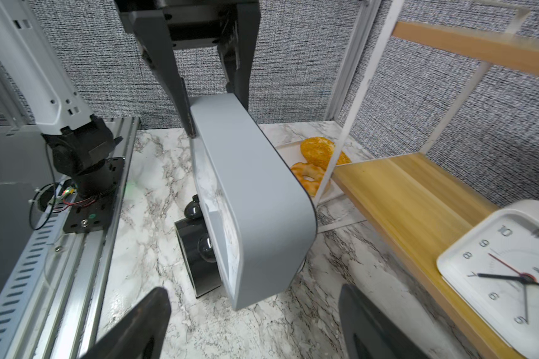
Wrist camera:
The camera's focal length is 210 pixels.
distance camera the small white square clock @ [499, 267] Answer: It's 176 millimeters away.
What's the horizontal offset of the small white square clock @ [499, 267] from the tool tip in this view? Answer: Roughly 205 millimeters to the right.
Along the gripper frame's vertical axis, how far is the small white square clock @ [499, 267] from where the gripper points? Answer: It's 52 millimeters down in the gripper's frame.
